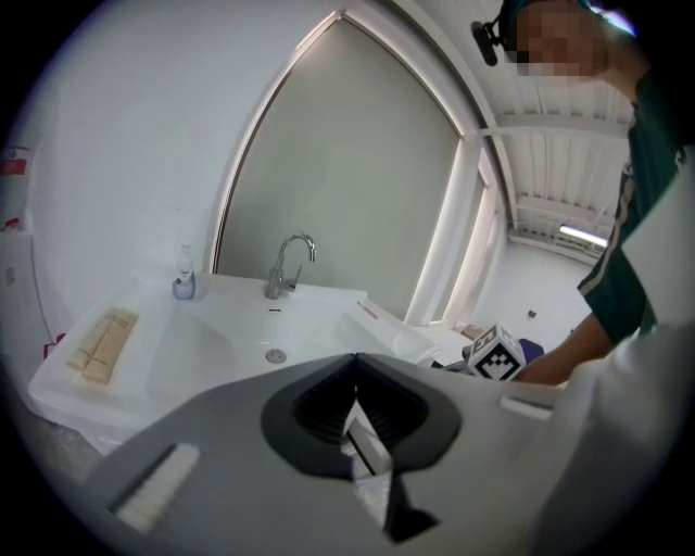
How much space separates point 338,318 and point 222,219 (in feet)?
2.11

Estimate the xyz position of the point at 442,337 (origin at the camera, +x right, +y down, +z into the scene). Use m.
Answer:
(0.857, 0.559, 1.358)

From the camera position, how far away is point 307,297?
26.68 inches

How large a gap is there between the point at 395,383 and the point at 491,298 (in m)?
3.98

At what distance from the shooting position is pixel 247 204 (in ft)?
1.92

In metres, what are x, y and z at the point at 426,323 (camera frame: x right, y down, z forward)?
(0.753, 0.456, 1.510)

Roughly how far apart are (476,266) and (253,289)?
249.4 centimetres

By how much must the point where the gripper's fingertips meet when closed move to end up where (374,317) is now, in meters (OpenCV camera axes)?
(0.101, 0.132, 0.625)

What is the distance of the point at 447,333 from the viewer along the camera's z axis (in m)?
1.48

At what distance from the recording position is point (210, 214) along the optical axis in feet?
1.34

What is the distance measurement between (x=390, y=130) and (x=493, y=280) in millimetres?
3365

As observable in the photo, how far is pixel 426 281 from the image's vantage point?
57.29 inches

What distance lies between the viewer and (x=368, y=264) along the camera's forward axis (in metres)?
1.06

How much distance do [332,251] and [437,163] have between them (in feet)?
3.95

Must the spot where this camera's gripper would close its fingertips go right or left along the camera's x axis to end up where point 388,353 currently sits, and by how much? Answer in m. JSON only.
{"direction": "right", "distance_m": 0.117}

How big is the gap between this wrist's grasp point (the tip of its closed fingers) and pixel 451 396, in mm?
66

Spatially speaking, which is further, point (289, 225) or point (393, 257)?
point (393, 257)

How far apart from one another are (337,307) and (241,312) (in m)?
0.39

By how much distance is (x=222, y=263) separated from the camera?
0.59m

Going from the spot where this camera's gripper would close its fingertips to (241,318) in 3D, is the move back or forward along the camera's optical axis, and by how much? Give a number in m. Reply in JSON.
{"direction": "forward", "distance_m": 0.349}

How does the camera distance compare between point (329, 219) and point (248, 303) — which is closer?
point (248, 303)

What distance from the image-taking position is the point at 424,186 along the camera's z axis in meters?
1.13

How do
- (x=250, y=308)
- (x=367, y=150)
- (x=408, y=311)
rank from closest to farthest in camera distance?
(x=250, y=308), (x=367, y=150), (x=408, y=311)

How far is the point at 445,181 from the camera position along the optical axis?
1.27 meters

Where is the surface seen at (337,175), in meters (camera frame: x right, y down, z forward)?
(-0.067, -0.519, 0.752)

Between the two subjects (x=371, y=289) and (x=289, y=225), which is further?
(x=371, y=289)

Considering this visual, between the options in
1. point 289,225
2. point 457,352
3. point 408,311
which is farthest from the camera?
point 408,311
